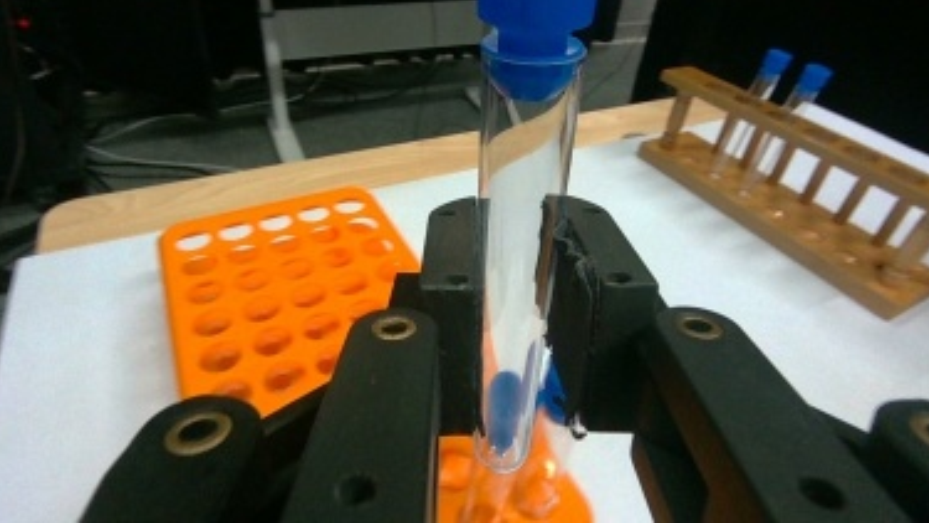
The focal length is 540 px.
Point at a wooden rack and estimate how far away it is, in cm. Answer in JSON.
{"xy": [880, 273], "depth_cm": 36.5}
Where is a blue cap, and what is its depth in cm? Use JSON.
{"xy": [816, 75], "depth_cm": 37.5}
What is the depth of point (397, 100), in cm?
206.5
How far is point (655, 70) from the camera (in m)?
1.634
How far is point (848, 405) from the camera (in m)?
0.299
